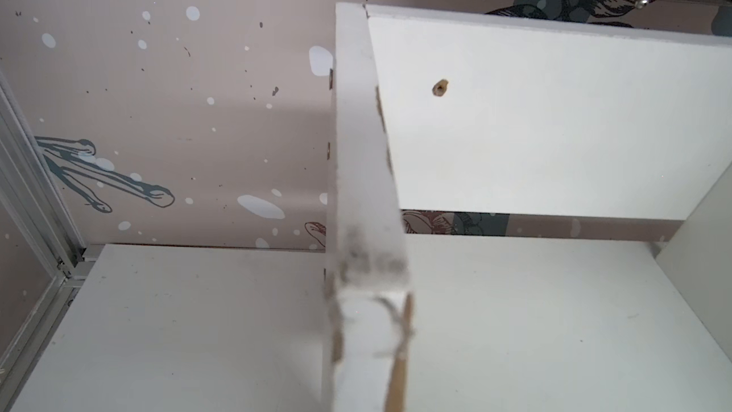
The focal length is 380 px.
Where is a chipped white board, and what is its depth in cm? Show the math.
Pixel: (581, 119)
Edge pixels: (624, 217), (640, 29)
Size in pixels = √((640 - 624)² + (217 - 29)²) = 189 px
Real size ≈ 8.5 cm
Distance = focal length · real size / size in pixels = 380 · 8.5 / 189 = 17.1 cm
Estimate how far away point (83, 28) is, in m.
0.377
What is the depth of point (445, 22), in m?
0.132
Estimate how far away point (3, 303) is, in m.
0.446
